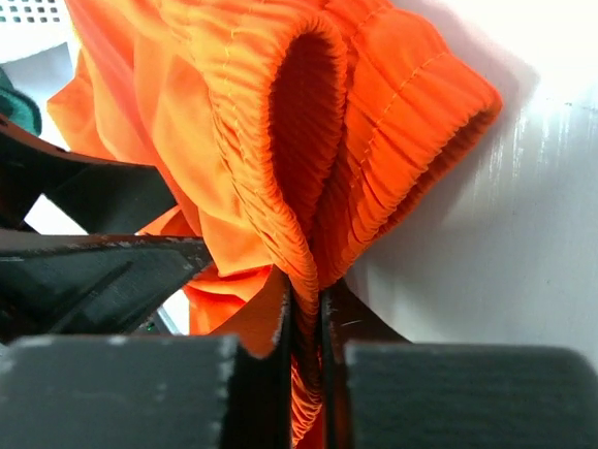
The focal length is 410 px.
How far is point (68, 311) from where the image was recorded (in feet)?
0.58

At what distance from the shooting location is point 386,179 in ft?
0.35

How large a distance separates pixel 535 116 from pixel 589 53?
0.65 inches

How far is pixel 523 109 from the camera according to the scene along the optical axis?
0.10 m

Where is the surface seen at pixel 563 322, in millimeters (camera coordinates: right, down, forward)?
(69, 25, 102)

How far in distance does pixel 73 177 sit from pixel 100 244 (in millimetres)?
104

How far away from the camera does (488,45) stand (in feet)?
0.34

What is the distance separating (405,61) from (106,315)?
16.3cm

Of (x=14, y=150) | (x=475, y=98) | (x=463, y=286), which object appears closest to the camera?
(x=475, y=98)

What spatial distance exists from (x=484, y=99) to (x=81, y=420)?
0.318 ft

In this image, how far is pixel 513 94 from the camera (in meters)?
0.10

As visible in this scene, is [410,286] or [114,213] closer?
[410,286]

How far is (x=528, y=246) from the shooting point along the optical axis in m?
0.10

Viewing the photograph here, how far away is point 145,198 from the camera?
0.26 m

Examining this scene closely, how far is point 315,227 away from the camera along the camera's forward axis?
0.414 ft

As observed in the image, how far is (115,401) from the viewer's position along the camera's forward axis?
0.03m

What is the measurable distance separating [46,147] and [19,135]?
0.048 feet

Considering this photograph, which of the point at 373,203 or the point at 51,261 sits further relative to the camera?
the point at 51,261

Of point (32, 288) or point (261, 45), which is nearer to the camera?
point (261, 45)

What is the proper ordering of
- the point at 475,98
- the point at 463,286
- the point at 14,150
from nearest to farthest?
the point at 475,98
the point at 463,286
the point at 14,150

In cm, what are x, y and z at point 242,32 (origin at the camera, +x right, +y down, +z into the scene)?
(-1.4, -4.7, 9.9)

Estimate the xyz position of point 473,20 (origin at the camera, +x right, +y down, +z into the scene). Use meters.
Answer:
(0.046, -0.054, 0.104)

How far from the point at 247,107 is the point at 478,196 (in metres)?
0.07
